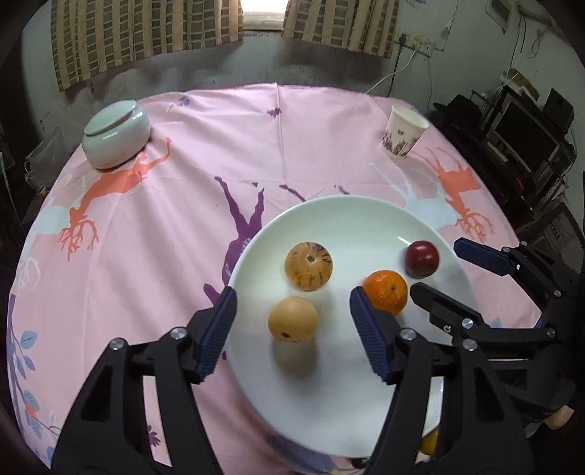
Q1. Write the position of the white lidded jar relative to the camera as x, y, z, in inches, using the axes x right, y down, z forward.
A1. -10.8, -5.9, 9.9

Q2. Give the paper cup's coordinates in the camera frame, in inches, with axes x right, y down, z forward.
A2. 7.1, -6.3, 12.3

